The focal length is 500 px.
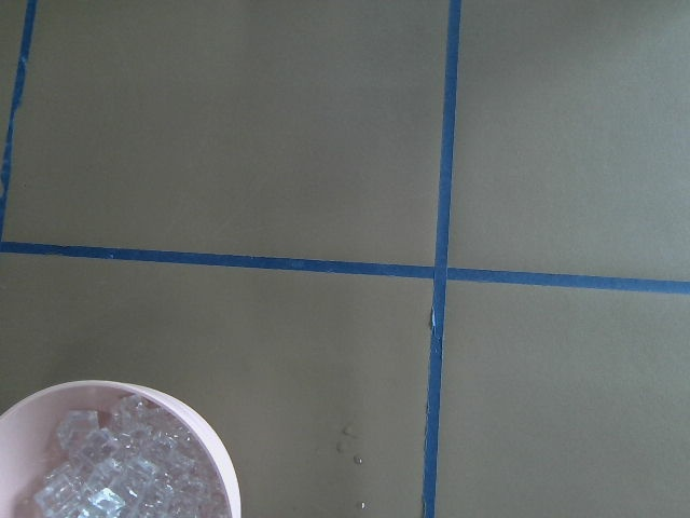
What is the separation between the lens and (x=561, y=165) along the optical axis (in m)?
0.418

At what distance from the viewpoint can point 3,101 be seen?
470mm

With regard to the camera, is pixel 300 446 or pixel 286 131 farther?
pixel 286 131

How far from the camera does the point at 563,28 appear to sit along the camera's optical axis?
0.430 m

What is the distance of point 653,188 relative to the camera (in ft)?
1.343

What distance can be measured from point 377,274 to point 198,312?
15.8 centimetres

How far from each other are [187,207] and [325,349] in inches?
6.89

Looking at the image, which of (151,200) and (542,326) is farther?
(151,200)

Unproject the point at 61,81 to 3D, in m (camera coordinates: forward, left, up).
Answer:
(0.467, 0.267, 0.165)

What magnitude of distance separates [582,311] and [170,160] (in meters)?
0.376

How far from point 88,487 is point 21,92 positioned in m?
0.361

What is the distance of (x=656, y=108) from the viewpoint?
41.6 cm

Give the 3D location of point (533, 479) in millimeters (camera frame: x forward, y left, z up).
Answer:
(395, -148, -176)

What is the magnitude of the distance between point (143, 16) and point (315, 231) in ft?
0.862

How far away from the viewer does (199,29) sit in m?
0.460

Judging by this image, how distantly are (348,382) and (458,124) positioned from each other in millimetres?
238

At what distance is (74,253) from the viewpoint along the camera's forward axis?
1.472 ft

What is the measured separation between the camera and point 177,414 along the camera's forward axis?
327 millimetres

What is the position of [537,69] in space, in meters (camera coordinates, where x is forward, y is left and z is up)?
(0.428, -0.164, 0.161)

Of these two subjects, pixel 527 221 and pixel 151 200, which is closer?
pixel 527 221

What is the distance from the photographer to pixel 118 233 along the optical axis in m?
0.447
